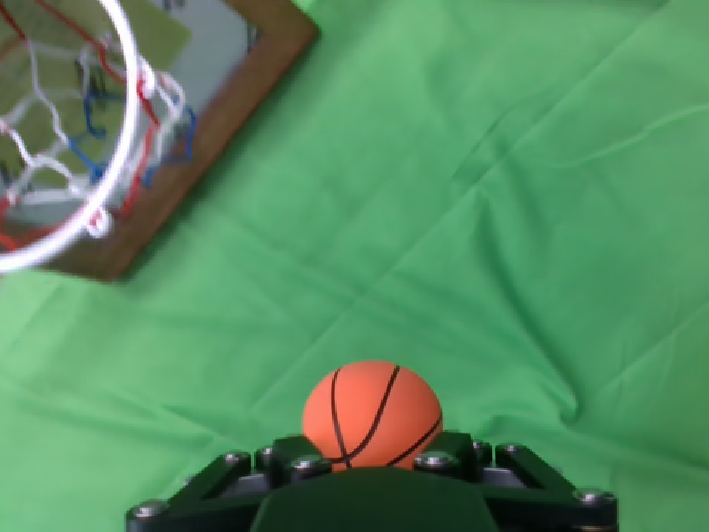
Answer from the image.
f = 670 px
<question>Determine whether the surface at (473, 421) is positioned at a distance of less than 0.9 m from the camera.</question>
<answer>Yes.</answer>
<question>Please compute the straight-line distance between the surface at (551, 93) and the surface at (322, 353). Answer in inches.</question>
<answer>10.1 in.</answer>
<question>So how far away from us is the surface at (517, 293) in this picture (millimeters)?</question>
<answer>487 mm.</answer>
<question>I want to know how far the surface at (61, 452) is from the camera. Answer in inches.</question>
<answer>22.7 in.</answer>
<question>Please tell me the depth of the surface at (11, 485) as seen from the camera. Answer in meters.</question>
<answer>0.591 m.</answer>
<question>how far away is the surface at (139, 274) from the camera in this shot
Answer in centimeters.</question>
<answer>53.8 cm.</answer>
